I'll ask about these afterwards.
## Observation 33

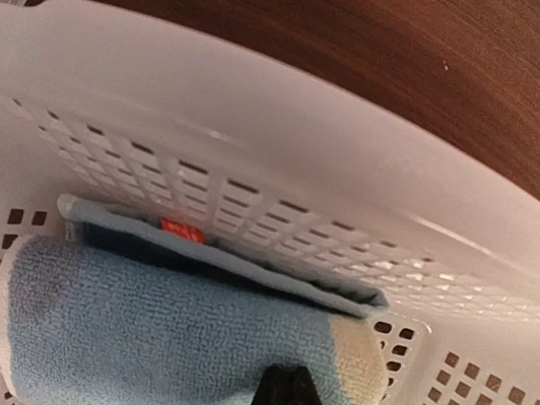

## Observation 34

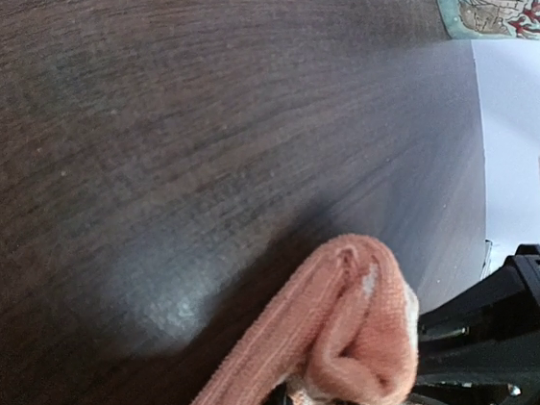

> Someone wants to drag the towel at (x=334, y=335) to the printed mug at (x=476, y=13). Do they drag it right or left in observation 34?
right
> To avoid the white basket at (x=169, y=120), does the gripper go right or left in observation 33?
right
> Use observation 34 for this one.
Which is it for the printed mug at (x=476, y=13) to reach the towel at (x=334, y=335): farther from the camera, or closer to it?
closer
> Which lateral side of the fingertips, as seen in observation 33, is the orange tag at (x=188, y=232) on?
left
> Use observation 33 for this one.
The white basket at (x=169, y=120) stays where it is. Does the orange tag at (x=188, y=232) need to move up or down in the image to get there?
up
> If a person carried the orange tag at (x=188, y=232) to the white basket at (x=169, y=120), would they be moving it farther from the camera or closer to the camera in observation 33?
closer
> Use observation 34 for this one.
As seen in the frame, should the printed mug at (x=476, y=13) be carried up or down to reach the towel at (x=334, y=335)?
down
